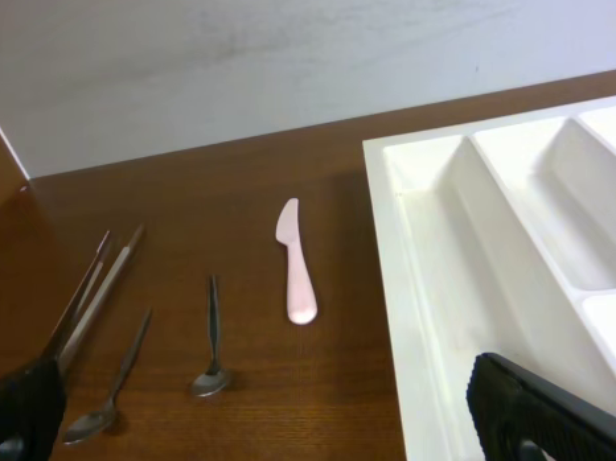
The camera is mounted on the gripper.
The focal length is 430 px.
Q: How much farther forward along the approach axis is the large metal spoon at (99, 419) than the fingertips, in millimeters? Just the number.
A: 127
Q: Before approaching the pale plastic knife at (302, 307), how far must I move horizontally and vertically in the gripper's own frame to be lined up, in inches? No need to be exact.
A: right by 1, down by 5
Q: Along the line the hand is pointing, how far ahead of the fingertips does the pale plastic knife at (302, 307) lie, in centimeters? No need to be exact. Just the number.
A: 19
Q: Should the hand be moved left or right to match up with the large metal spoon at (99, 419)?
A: left
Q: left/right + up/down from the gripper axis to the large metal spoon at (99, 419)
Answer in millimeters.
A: left by 112, down by 167
